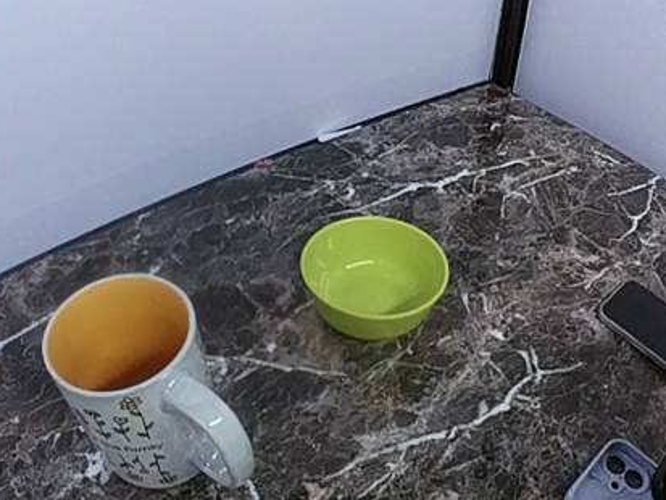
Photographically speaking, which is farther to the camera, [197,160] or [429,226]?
[197,160]

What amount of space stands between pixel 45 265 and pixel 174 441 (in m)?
0.288

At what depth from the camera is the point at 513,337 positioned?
43.4 cm

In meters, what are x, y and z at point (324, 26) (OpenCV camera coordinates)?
(-0.007, -0.258, 0.607)

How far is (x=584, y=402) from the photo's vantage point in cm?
38.6

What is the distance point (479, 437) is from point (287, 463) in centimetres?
13.5

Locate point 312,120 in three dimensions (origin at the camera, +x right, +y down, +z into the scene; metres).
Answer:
(-0.025, -0.160, 0.669)

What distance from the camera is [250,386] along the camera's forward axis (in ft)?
1.297

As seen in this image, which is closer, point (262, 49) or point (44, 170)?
point (44, 170)

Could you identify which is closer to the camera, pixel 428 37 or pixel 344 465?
pixel 344 465

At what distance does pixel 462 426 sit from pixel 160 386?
0.716 ft

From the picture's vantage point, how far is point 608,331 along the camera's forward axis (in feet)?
1.445

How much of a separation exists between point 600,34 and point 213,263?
0.625 meters

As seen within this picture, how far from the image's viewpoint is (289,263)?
496 millimetres

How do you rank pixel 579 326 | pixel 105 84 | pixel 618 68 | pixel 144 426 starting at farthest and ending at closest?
pixel 618 68
pixel 105 84
pixel 579 326
pixel 144 426

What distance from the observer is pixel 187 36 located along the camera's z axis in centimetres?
50.9

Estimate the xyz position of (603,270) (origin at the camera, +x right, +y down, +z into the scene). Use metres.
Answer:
(0.265, 0.017, 0.499)

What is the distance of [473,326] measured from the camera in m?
0.442

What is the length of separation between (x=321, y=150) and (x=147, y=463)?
0.432 metres

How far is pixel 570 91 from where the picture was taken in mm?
785

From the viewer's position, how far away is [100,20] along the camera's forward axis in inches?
17.51

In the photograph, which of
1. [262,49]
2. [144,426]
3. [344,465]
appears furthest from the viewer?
[262,49]

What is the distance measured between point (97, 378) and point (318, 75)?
451 mm
